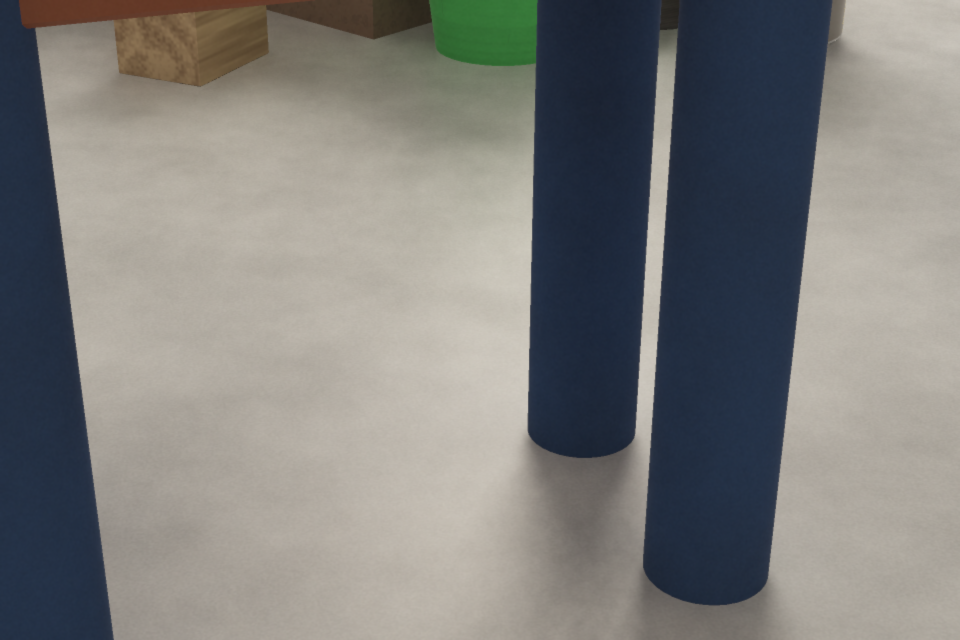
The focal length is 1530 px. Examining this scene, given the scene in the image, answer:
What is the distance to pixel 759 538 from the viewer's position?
0.326 meters

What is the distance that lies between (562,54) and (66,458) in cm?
14.5

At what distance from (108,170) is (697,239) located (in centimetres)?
31.9

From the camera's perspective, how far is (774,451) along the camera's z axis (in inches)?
12.52

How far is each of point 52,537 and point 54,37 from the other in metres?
0.491

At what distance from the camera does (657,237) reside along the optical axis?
1.658 ft

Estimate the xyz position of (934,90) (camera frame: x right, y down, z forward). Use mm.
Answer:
(192, -97, 644)

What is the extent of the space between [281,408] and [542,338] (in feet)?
0.251

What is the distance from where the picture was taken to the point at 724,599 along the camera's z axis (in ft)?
1.081

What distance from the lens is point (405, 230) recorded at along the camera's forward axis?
509 millimetres

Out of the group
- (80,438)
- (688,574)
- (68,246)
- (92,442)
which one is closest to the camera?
(80,438)

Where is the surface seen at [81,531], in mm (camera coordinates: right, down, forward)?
(-69, 37, 266)

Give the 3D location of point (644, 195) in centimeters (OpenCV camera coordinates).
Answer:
(3.9, -2.9, 35.8)

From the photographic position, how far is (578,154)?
347 millimetres

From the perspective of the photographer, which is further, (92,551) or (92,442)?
(92,442)

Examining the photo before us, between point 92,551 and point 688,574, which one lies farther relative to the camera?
point 688,574

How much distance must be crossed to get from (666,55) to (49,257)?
0.480 m

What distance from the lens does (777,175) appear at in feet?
0.938

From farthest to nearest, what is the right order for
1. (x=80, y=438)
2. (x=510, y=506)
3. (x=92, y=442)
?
(x=92, y=442)
(x=510, y=506)
(x=80, y=438)

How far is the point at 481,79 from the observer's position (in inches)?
25.74

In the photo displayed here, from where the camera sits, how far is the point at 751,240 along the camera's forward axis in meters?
0.291

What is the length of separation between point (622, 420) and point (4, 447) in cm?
17.5
